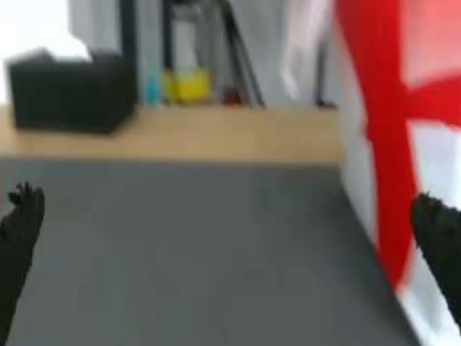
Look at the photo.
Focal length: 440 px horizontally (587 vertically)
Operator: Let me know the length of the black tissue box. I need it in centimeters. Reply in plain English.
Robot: Around 22.7 cm, longest side.
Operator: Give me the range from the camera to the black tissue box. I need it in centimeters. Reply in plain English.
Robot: Around 76.4 cm.
